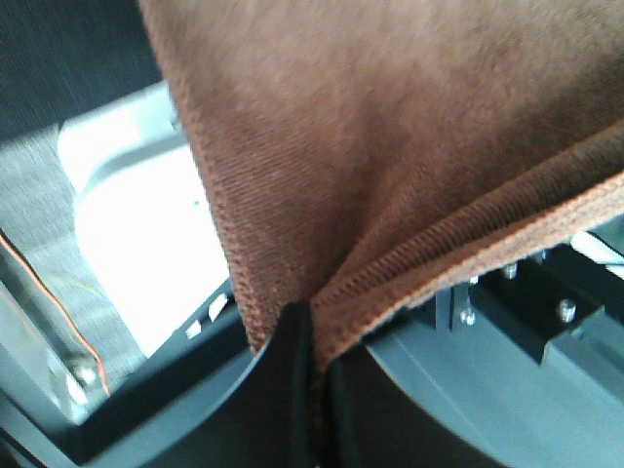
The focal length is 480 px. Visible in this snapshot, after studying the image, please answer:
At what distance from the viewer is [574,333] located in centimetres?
26.3

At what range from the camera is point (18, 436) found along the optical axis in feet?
0.646

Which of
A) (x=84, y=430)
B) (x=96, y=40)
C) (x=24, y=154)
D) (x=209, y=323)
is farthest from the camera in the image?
(x=24, y=154)

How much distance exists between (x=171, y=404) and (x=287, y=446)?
0.783ft

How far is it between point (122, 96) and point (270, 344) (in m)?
0.137

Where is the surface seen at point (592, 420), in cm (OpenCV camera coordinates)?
(15.1, 11.1, 25.9)

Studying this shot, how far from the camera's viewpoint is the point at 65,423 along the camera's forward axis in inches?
9.95

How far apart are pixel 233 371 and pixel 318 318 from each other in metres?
0.210

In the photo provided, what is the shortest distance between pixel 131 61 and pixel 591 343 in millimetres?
263

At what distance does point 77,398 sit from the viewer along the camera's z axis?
4.138 feet

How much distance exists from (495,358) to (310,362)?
0.258 m

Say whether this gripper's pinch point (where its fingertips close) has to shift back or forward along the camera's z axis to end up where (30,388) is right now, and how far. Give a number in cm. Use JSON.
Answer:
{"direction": "forward", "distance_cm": 11.7}

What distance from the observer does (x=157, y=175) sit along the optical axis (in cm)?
41.5

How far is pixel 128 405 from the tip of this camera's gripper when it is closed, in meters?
0.200

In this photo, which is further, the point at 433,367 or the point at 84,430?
the point at 433,367

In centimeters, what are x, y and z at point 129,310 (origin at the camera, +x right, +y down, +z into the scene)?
(-17.7, 9.6, 47.4)

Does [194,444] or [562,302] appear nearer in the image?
[194,444]

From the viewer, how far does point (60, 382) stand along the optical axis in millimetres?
1197

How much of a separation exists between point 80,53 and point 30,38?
0.62 inches

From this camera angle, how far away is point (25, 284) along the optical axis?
1.098 metres

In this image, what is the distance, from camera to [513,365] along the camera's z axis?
0.301 m

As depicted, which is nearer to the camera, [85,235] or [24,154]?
[85,235]

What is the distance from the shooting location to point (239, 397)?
0.077 metres

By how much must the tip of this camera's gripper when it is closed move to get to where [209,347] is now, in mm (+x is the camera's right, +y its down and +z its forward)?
(-64, 54, 186)

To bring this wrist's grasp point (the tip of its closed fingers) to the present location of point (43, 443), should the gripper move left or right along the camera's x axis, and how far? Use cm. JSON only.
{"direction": "left", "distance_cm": 12.6}

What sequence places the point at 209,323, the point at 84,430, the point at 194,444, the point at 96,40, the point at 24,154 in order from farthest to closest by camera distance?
1. the point at 24,154
2. the point at 209,323
3. the point at 84,430
4. the point at 96,40
5. the point at 194,444

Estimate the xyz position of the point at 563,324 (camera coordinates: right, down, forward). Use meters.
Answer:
(0.137, 0.060, 0.263)
